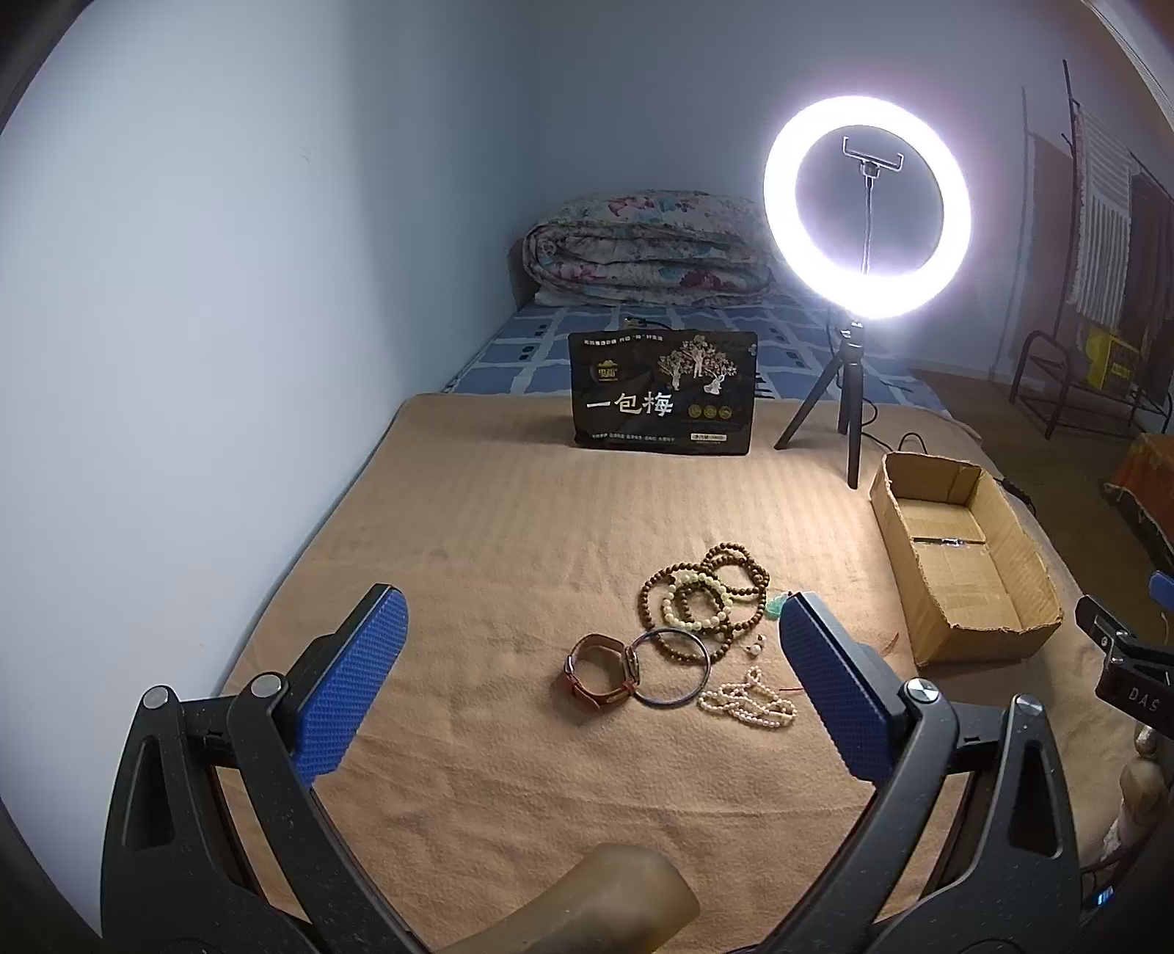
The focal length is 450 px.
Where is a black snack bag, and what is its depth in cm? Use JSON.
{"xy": [646, 389], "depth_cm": 57.2}
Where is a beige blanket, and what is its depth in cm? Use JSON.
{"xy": [519, 541], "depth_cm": 46.4}
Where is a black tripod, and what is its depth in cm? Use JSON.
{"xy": [850, 356], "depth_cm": 48.5}
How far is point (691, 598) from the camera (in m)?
0.394
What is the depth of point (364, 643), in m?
0.085
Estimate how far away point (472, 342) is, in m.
0.962
